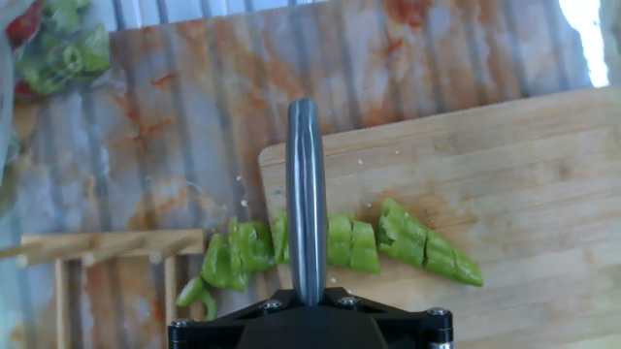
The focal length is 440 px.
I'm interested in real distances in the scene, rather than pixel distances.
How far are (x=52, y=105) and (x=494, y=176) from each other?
0.408 metres

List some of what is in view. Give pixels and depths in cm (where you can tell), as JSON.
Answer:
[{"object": "blade", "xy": [306, 194]}, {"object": "bamboo cutting board", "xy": [505, 184], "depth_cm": 39.6}, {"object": "green chili pepper", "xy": [389, 241], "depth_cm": 37.5}]

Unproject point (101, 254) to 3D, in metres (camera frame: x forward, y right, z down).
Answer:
(0.320, -0.155, 0.054)

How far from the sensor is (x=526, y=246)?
1.294ft

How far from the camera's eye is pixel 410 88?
414 millimetres

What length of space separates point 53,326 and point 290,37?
0.342 meters

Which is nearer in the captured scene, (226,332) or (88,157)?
(226,332)

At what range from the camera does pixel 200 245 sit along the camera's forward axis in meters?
0.387

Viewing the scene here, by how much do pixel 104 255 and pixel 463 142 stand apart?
1.022 ft

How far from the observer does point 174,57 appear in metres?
0.409

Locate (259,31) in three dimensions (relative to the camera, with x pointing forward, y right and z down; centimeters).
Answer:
(41.2, -5.2, -14.0)

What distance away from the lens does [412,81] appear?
16.32 inches

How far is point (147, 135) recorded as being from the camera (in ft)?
1.331

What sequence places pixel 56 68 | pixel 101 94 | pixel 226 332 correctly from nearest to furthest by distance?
pixel 226 332 → pixel 56 68 → pixel 101 94

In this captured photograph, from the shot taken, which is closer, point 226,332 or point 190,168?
point 226,332

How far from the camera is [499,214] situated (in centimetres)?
39.5

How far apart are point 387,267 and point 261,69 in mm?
216

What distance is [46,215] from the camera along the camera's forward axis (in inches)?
15.77
